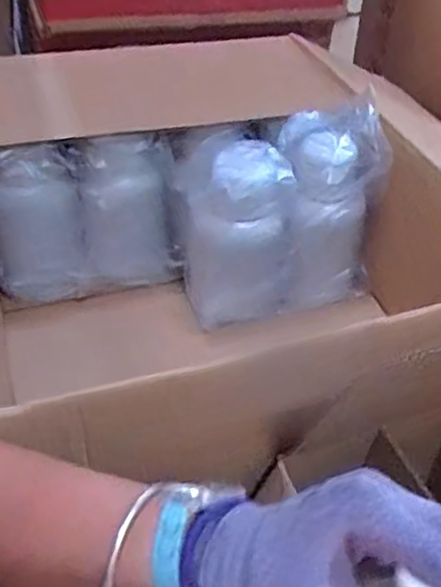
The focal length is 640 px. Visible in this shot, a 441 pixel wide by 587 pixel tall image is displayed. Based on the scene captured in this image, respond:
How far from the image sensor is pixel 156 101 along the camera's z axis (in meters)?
1.09

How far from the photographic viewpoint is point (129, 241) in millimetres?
928

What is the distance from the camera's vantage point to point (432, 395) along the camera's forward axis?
2.034ft

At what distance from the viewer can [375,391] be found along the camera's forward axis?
0.60m

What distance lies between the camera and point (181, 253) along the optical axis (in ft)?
3.08

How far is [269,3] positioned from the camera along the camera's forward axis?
3.809 feet

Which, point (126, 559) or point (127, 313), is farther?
point (127, 313)

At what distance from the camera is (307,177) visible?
0.81 meters

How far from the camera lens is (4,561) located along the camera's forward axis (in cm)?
33.7

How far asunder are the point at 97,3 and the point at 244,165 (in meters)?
0.43

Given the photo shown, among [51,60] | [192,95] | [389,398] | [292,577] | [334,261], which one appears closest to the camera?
[292,577]

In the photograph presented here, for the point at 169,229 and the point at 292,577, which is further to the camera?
the point at 169,229

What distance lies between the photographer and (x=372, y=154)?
2.642ft

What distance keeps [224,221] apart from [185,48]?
37.1cm

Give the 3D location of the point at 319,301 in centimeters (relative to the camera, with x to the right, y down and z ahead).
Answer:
(14.6, 1.2, 93.0)

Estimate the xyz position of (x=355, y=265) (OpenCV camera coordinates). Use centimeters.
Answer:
(19.3, -4.0, 90.4)

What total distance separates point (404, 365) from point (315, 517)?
0.34 meters

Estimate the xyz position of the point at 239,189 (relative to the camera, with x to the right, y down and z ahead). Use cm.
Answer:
(2.3, -12.6, 77.2)

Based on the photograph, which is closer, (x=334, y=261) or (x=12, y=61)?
(x=334, y=261)

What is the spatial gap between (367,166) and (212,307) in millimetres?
282

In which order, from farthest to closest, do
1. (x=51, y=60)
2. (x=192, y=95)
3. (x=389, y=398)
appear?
1. (x=192, y=95)
2. (x=51, y=60)
3. (x=389, y=398)

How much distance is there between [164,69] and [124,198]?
0.892 feet

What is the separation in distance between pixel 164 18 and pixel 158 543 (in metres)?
0.95
